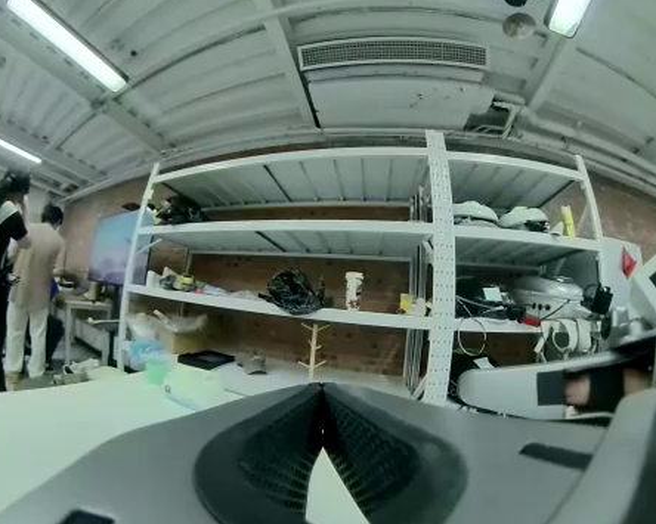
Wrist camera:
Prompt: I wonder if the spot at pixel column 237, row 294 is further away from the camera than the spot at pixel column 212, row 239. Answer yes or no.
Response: No.

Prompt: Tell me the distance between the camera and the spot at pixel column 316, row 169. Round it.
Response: 1.3 m.

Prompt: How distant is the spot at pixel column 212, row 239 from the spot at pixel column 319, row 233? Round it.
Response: 0.8 m.

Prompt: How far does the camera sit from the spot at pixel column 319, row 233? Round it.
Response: 1.2 m.

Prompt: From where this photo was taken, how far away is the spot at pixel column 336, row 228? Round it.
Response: 1.0 m.

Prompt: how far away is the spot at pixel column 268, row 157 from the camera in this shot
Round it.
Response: 1.2 m.

